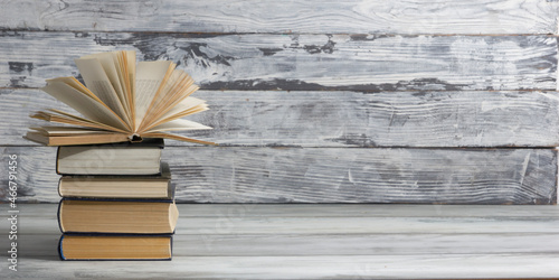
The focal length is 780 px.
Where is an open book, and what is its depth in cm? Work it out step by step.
Position in the image: (120, 102)
Edge pixels: (32, 115), (202, 100)
Size in pixels = sqrt((202 - 32)^2 + (115 - 100)^2) = 171 px
Physical size ≈ 19.5 cm
Distance = focal length * physical size / size in pixels = 780 * 19.5 / 171 = 88.9 cm
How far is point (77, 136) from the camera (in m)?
0.873
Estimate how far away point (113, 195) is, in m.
0.894
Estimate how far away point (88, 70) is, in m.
0.876
